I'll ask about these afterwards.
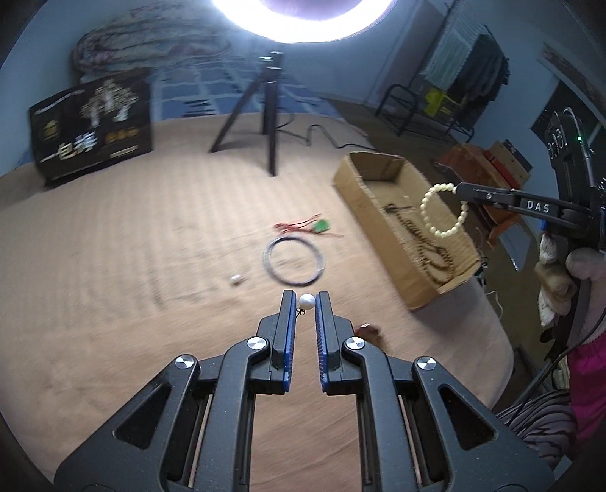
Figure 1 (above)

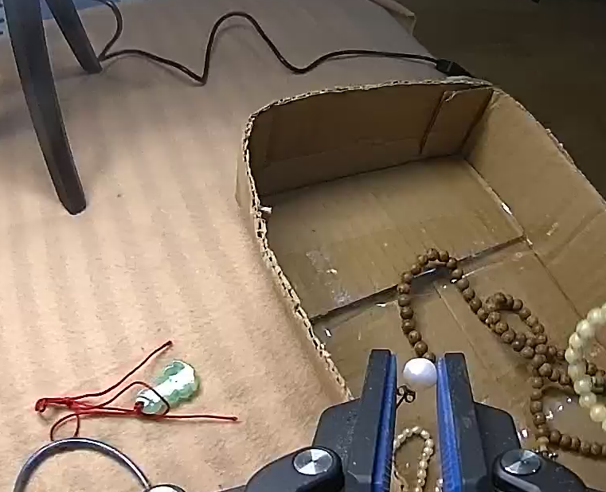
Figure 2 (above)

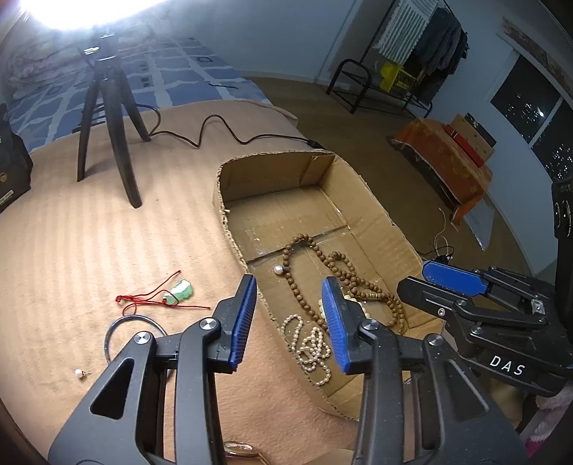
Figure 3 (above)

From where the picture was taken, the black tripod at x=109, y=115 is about 15.4 centimetres away.
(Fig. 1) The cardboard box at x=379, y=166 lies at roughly 41.8 centimetres from the camera.
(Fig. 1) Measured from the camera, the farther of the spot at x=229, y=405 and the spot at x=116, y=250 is the spot at x=116, y=250.
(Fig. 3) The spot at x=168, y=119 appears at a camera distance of 31.9 centimetres.
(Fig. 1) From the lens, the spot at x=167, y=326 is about 19.2 centimetres away.
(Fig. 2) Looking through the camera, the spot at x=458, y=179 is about 30.1 centimetres away.
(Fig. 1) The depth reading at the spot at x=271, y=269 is 26.9 centimetres.
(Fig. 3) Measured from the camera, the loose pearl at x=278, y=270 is 22.7 centimetres away.
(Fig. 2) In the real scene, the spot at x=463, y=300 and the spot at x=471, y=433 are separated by 17.5 centimetres, point to point.
